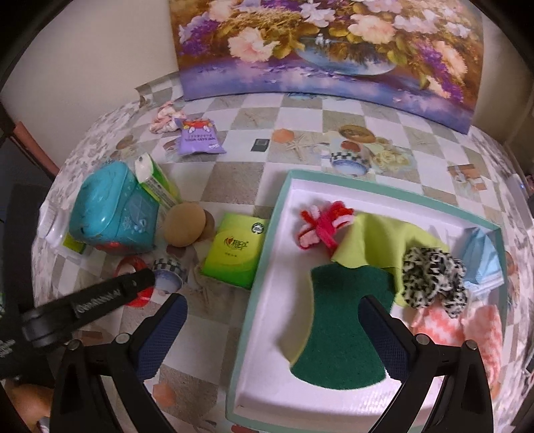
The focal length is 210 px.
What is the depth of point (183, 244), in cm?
20.1
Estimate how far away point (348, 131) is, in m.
0.245
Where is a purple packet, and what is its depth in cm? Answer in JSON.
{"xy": [199, 137], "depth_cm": 23.3}
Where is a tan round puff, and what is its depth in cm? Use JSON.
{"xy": [185, 226], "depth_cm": 20.1}
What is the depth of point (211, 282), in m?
0.187
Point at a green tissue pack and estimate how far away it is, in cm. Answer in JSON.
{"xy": [237, 253], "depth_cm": 16.9}
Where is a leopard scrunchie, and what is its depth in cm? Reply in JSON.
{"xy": [431, 283], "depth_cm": 11.6}
